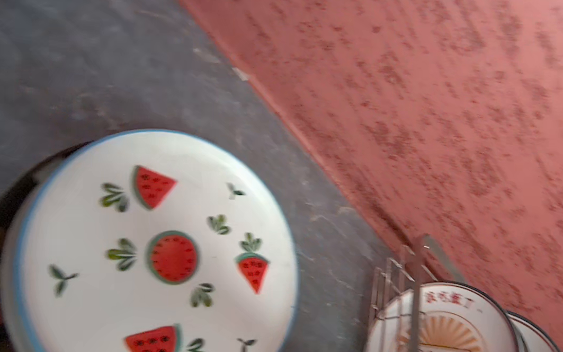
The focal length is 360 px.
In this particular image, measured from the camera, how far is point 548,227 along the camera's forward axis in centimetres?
48.9

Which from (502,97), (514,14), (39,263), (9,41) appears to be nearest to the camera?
(39,263)

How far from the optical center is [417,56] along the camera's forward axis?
44.0 centimetres

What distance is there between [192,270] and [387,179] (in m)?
0.351

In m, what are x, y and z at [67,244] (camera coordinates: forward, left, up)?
(0.263, 0.129, -0.040)

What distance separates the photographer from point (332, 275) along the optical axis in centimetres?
46.8

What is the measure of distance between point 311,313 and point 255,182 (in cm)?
15.9

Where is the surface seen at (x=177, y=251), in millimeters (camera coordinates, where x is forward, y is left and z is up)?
(309, 77, -56)

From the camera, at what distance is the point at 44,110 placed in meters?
0.326

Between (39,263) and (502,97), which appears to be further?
(502,97)

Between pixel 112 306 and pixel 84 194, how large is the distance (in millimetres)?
74

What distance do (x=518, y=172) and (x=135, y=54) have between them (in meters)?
0.504

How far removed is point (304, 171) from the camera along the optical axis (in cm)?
52.7

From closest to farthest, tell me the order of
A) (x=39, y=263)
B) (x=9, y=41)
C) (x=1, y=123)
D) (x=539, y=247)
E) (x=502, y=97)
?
(x=39, y=263)
(x=1, y=123)
(x=9, y=41)
(x=502, y=97)
(x=539, y=247)

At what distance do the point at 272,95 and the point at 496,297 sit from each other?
534 millimetres

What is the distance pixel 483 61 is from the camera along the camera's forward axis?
40.8cm

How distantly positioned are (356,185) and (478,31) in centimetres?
28.6

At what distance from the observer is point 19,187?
10.44 inches

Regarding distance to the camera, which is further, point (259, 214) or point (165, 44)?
point (165, 44)

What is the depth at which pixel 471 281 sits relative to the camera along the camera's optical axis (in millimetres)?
606

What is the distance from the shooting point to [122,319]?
266 millimetres

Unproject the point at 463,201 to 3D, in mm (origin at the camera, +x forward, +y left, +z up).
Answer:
(522, -292, -38)
